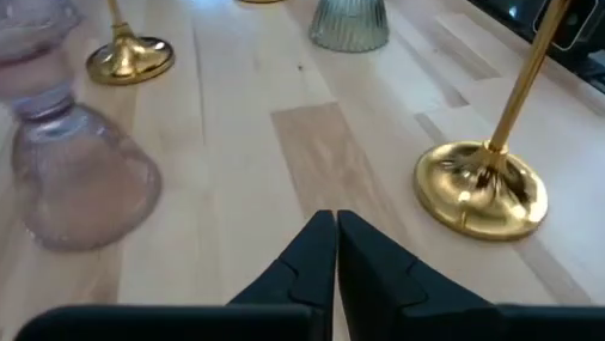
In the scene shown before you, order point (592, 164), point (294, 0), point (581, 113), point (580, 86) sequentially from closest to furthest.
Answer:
point (592, 164) < point (581, 113) < point (580, 86) < point (294, 0)

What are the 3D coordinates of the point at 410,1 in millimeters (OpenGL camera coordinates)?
(116, 181, -411)

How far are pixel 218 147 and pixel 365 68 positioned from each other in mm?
141

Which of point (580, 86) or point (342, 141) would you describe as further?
point (580, 86)

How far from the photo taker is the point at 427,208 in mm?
207

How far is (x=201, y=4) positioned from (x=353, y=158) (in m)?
0.28

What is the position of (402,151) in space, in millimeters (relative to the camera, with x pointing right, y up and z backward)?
(62, 12, -240)

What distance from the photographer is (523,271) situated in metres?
0.18

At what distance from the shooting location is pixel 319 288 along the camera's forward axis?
0.06 metres

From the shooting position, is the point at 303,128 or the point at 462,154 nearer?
the point at 462,154

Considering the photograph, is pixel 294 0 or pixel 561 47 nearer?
pixel 561 47

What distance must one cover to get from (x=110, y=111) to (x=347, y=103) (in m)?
0.17

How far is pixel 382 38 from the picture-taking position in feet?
1.10

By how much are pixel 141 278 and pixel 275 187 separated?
83 mm

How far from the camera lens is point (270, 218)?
0.20 m

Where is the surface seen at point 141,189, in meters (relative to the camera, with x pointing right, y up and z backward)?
(-0.089, -0.011, -0.214)

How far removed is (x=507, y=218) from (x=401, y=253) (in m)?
0.14

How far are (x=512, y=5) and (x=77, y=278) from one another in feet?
1.52

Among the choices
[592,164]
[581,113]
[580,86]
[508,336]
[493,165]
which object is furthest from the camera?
[580,86]

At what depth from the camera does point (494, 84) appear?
0.29m

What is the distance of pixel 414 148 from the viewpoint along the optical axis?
0.24 m

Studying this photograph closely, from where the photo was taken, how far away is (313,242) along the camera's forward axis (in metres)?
0.08

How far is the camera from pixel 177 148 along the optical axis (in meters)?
0.24
